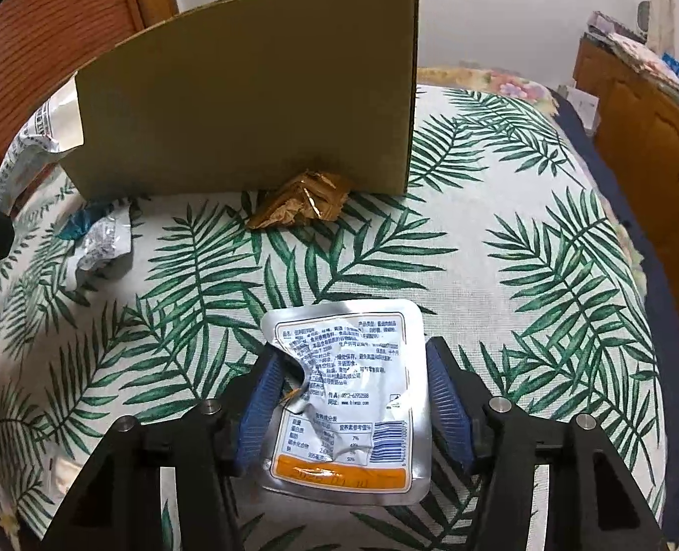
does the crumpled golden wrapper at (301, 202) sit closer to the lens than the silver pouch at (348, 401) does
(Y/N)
N.

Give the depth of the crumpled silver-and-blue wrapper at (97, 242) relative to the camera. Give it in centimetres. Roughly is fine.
16 cm.

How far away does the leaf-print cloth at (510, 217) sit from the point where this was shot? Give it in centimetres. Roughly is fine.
16 cm.

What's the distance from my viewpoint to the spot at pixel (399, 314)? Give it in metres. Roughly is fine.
0.12 m.

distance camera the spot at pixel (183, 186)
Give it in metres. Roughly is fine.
0.20 m.

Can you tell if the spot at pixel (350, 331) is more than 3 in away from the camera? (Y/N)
Y.

